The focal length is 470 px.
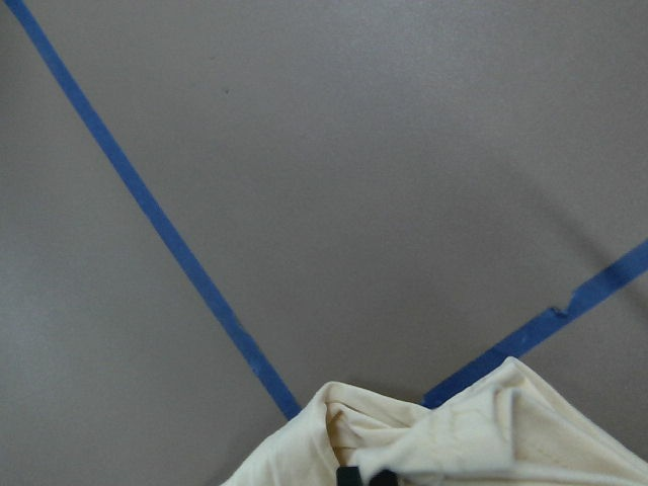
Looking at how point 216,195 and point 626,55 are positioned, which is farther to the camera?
point 216,195

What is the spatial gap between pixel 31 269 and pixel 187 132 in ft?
0.435

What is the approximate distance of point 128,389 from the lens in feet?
0.861

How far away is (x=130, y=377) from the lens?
0.262 m

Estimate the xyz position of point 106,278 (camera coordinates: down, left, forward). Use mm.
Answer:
(22, 126, 269)

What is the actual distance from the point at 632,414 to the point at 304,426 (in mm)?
140

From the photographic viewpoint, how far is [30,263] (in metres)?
0.286

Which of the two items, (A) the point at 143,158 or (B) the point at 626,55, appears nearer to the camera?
(B) the point at 626,55

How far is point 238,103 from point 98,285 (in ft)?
0.432

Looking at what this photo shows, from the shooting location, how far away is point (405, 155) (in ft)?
0.728

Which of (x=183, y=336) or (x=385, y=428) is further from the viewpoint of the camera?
(x=183, y=336)

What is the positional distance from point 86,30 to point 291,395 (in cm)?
24.3

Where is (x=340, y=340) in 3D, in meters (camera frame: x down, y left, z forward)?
(0.048, -0.007, 0.227)

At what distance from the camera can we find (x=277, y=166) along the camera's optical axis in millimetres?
241

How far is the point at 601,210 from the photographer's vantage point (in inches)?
7.74

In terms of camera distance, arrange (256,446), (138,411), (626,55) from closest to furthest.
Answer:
(626,55) → (256,446) → (138,411)

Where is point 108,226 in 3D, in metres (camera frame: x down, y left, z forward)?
(-0.009, 0.125, 0.270)

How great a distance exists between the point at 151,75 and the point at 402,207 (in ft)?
0.530

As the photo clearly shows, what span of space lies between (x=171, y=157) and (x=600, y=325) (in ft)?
0.740

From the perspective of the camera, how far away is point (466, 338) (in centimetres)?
21.0

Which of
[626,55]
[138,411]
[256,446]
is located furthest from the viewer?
[138,411]

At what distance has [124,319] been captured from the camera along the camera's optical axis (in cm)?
26.5

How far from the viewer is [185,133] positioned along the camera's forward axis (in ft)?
0.843
